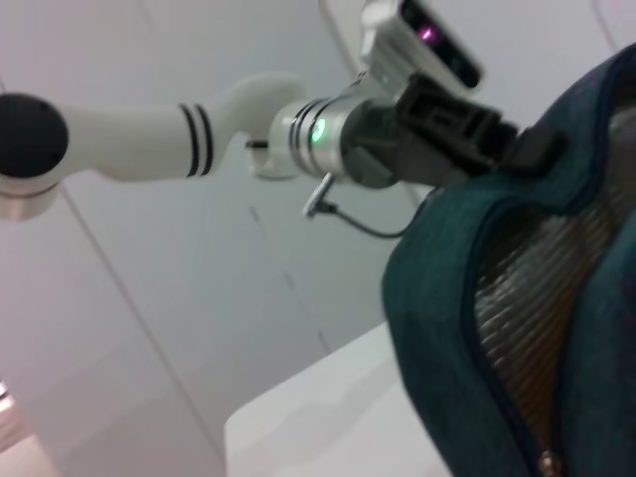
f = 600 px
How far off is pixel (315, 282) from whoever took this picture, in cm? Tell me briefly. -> Roughly 153 cm.
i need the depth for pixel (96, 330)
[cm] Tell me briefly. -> Roughly 145 cm.
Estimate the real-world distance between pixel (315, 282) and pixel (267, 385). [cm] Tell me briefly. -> About 29 cm.
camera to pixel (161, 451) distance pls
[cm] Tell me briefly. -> Depth: 150 cm.
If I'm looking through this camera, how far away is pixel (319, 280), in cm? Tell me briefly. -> Around 153 cm.
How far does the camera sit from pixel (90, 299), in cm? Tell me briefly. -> Roughly 144 cm from the viewpoint.
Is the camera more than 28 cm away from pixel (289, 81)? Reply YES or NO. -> YES
